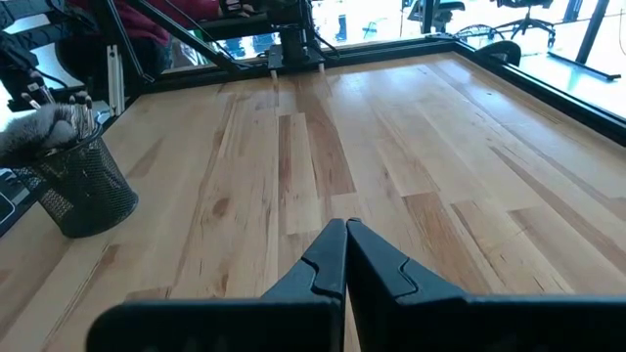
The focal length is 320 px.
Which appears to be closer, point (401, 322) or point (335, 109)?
point (401, 322)

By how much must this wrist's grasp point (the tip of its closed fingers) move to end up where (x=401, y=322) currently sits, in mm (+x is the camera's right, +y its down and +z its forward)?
(4, 7, -54)

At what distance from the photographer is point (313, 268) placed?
0.070m

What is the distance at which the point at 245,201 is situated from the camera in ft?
1.182

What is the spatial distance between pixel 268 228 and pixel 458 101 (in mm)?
378

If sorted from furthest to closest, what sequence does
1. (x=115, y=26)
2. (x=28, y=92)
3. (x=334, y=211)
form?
(x=28, y=92)
(x=115, y=26)
(x=334, y=211)

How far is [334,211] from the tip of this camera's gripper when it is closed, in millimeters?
222

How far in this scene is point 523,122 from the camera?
43.4 cm

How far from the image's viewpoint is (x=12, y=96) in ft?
2.265

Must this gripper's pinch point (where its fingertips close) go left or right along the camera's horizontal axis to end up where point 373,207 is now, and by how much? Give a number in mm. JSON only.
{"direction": "right", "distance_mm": 45}

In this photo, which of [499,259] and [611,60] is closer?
[499,259]

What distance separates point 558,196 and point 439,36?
58.7 cm

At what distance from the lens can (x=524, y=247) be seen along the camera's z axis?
268 millimetres

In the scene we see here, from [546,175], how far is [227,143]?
0.412m

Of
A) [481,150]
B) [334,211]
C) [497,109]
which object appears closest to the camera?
[334,211]

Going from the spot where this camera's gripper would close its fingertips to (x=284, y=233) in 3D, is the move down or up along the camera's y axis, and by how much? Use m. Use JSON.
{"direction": "down", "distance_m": 0.036}

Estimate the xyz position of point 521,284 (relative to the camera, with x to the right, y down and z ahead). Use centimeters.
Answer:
(15.5, 8.2, 24.1)

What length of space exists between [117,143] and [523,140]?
1.989ft

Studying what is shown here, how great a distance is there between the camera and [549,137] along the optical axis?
0.398m

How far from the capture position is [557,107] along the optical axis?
45.5cm

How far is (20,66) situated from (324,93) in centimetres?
65.8

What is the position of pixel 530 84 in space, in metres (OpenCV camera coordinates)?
(0.339, -0.149, 0.506)

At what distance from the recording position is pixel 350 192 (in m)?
0.355

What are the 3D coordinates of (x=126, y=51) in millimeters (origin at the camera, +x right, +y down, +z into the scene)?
(-408, -267, 667)

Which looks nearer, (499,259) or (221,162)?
(499,259)

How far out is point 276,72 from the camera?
2.336ft

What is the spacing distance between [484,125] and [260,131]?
1.076ft
